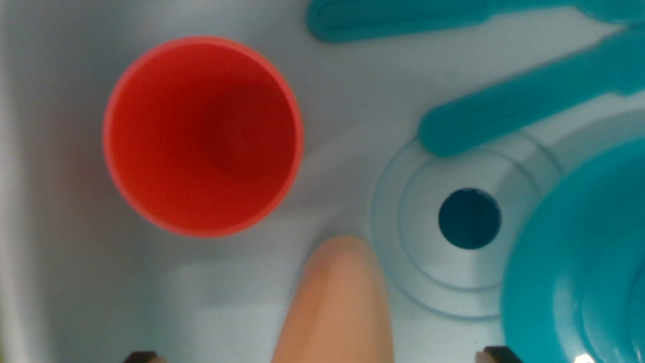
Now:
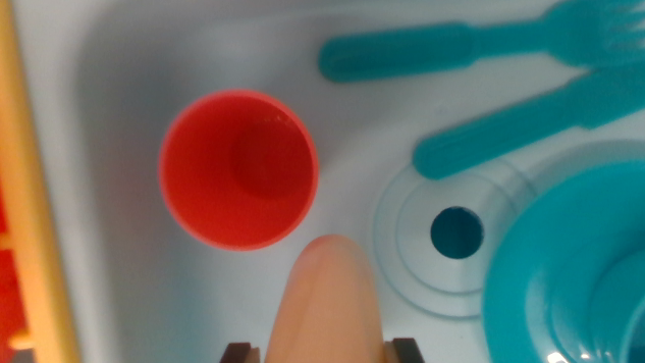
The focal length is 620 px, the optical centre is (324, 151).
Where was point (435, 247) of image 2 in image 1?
[444, 236]
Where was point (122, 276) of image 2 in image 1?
[61, 268]
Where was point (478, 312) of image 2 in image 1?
[496, 312]
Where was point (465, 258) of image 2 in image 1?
[479, 248]
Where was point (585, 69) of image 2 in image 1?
[620, 25]
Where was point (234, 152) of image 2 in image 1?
[208, 124]
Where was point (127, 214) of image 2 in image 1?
[70, 192]
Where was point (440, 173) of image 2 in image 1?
[450, 149]
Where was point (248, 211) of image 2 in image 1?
[222, 192]
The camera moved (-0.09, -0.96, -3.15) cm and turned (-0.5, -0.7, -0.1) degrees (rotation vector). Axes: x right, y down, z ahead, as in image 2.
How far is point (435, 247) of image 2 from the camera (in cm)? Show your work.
Same point in image 1: (444, 236)
Lens distortion: small
Corrected for the turn = (444, 236) rotated by (0.5, 0.7, 0.1) degrees = (452, 231)
Shift in x = 452 - 435 = 17 px
Pixels from centre = 452 - 324 = 128 px
Depth = (focal length * move right - pixels from centre * move ahead) / shift = (620 * (-0.09) - 128 * (-3.15)) / 17 = (-55.8 - (-403.2)) / 17 = 347.4 / 17 = 20.4 cm
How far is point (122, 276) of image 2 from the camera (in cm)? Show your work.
Same point in image 1: (61, 268)
Lens distortion: small
Corrected for the turn = (61, 268) rotated by (0.5, 0.7, 0.1) degrees = (70, 261)
Shift in x = 70 - 122 = -52 px
Pixels from centre = 70 - 324 = -254 px
Depth = (focal length * move right - pixels from centre * move ahead) / shift = (620 * (-0.09) - (-254) * (-3.15)) / (-52) = (-55.8 - 800.1) / (-52) = -855.9 / (-52) = 16.5 cm
